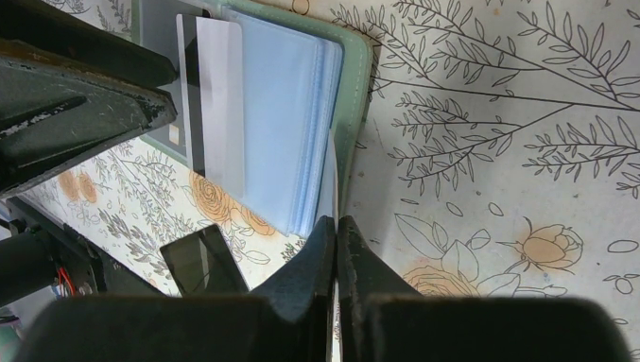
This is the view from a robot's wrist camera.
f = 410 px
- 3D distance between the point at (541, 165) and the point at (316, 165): 8.9 cm
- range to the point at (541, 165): 13.1 cm
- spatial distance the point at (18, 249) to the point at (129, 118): 32.8 cm
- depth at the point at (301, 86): 17.2 cm
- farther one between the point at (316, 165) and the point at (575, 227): The point at (316, 165)
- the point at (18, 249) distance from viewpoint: 41.4 cm
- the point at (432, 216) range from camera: 16.2 cm
